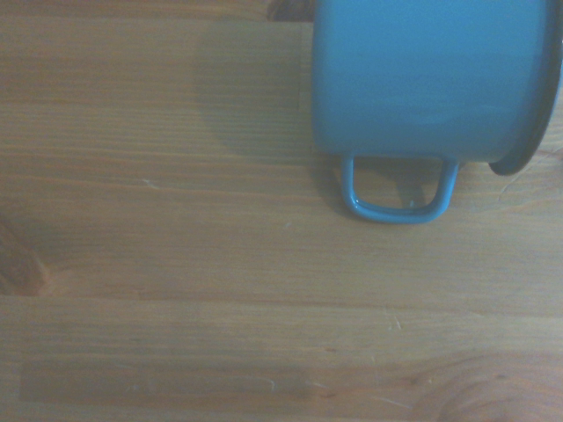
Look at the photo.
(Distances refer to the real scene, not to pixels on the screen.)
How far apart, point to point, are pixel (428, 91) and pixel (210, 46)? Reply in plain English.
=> 0.122 metres
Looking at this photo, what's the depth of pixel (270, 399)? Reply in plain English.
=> Pixel (270, 399) sits about 0.237 metres away.
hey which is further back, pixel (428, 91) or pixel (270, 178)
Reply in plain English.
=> It's pixel (270, 178).
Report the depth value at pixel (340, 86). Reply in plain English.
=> Around 0.195 metres.
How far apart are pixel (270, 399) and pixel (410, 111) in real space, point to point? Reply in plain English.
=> It comes to 0.137 metres.
